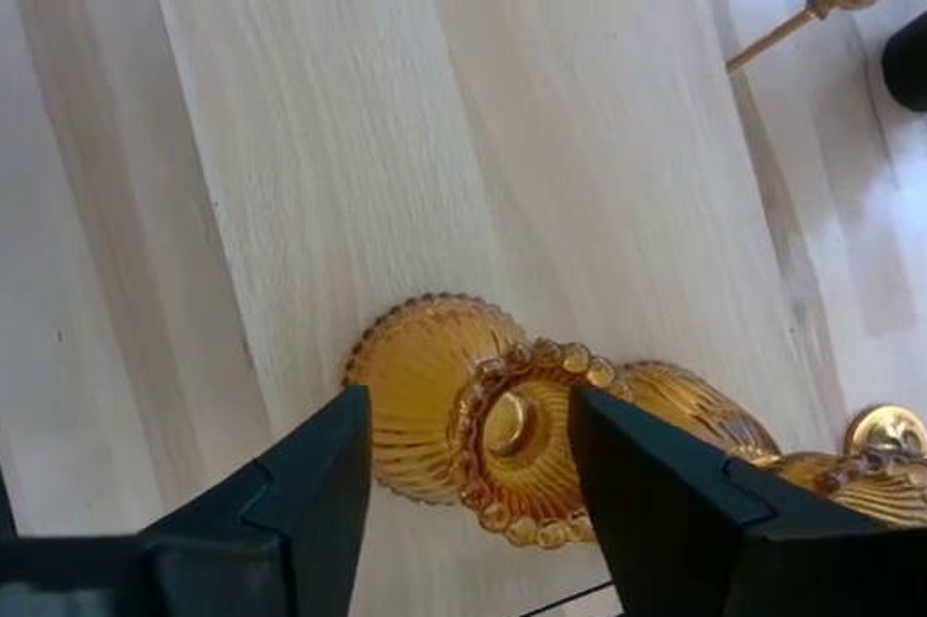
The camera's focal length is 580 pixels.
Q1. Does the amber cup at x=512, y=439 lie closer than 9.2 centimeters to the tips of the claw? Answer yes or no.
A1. Yes.

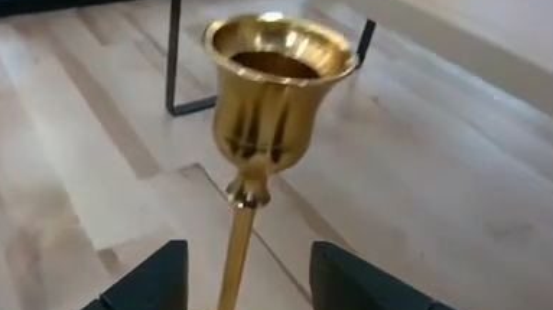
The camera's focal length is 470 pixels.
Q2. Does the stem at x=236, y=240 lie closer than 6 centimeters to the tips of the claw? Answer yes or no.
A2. Yes.

